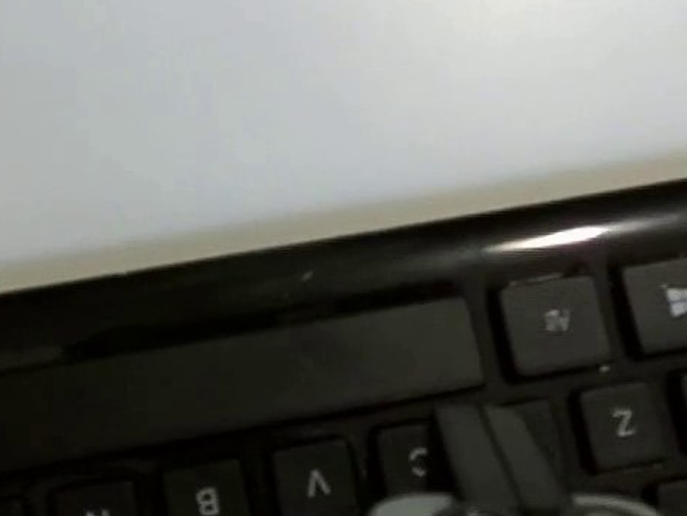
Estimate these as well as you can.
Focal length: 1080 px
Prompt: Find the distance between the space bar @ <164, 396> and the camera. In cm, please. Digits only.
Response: 18.6

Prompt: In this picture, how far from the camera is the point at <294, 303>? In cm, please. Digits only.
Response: 19.6

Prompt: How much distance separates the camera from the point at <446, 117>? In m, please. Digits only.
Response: 0.223

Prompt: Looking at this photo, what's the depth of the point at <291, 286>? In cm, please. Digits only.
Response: 19.7

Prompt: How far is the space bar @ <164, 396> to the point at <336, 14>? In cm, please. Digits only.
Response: 8.8

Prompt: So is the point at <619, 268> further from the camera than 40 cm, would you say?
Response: no

